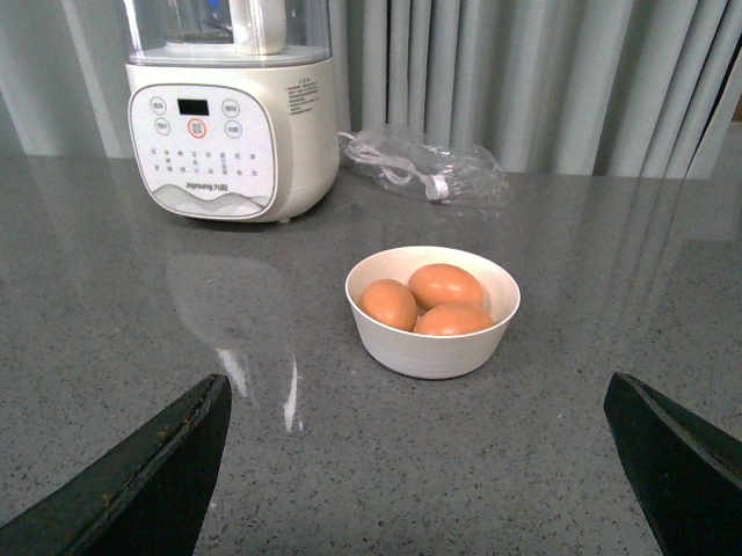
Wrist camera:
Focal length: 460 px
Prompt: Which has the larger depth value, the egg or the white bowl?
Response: the egg

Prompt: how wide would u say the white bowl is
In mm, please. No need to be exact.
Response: roughly 105mm

